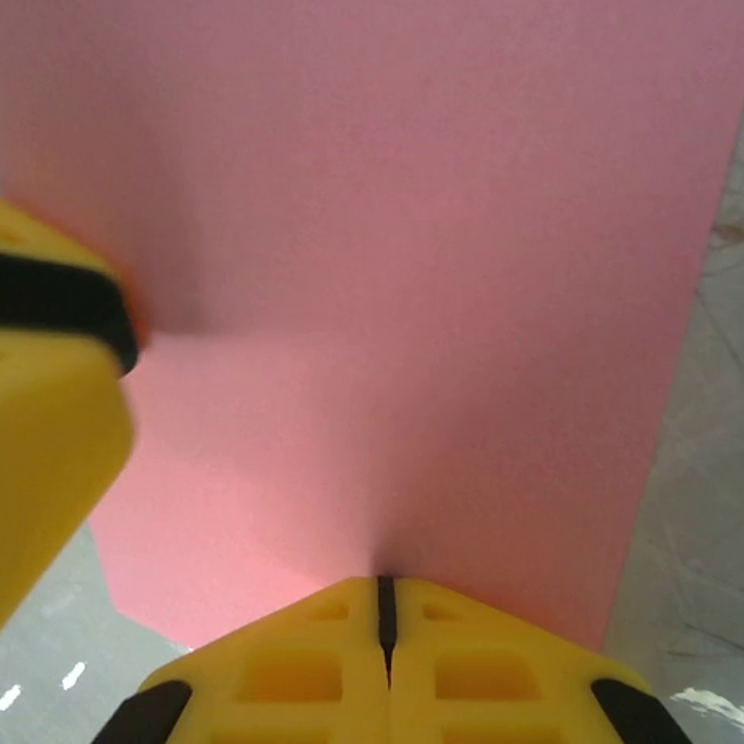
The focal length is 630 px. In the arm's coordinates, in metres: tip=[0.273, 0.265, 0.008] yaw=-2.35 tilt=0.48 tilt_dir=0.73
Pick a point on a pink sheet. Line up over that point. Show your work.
Pink sheet: at (407, 217)
Spot straight below the gripper: (394, 606)
Offset right in the picture ≈ 0.003 m
Offset up in the picture ≈ 0.058 m
Picture right, in the arm's axes = (cos(yaw), sin(yaw)) = (cos(-2.35), sin(-2.35)) = (-0.703, -0.711)
Picture up, in the arm's axes = (-sin(yaw), cos(yaw)) = (0.711, -0.703)
Move = offset right × picture right + offset up × picture up = 0.003 × (-0.703, -0.711) + 0.058 × (0.711, -0.703) = (0.039, -0.043) m
Target = tip + move = (0.273, 0.265) + (0.039, -0.043) = (0.312, 0.222) m
Distance to move = √(0.039² + (-0.043)²) = 0.058 m
Lined up before moving (within 0.02 m)? 0.058 ≥ 0.02, so no
